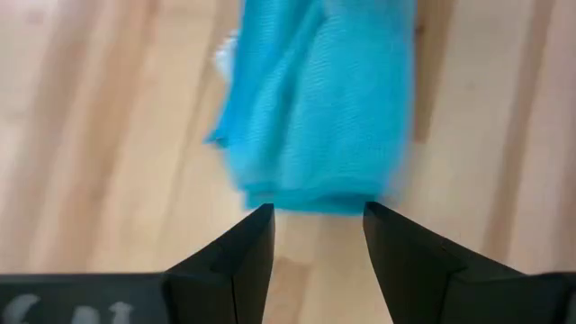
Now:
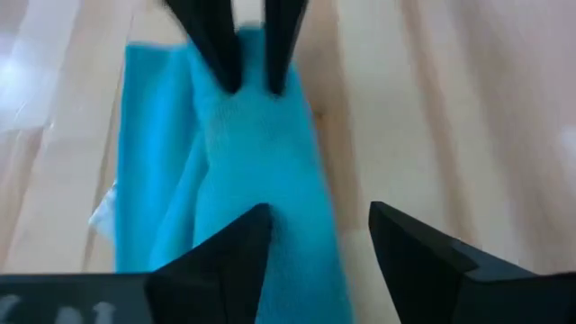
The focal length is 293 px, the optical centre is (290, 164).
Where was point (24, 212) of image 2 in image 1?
[132, 59]
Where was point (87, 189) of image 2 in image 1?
[183, 49]
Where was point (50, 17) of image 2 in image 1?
out of view
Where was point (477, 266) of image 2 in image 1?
on the gripper
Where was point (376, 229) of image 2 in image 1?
on the gripper
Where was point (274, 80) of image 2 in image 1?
moved
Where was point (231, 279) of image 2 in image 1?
on the gripper
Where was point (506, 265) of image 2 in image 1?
on the gripper
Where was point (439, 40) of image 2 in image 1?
out of view
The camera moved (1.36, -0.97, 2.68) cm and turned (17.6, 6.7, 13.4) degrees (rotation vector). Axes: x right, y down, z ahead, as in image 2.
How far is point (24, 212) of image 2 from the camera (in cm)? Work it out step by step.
Same point in image 1: (132, 59)
Lens distortion: small
Corrected for the turn = (132, 59) rotated by (-17.6, -6.7, -13.4) degrees = (82, 192)
Disparity in x = 82 − 24 = 58 px
Pixels from centre = 82 − 290 = -208 px
Depth = (focal length × move right − pixels from centre × move ahead) / disparity = (293 × 1.36 − (-208) × 2.68) / 58 = (398.48 − (-557.44)) / 58 = 955.92 / 58 = 16.5 cm
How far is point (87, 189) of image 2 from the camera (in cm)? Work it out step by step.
Same point in image 1: (183, 49)
Lens distortion: small
Corrected for the turn = (183, 49) rotated by (-17.6, -6.7, -13.4) degrees = (136, 171)
Disparity in x = 136 − 87 = 49 px
Pixels from centre = 136 − 290 = -154 px
Depth = (focal length × move right − pixels from centre × move ahead) / disparity = (293 × 1.36 − (-154) × 2.68) / 49 = (398.48 − (-412.72)) / 49 = 811.2 / 49 = 16.6 cm
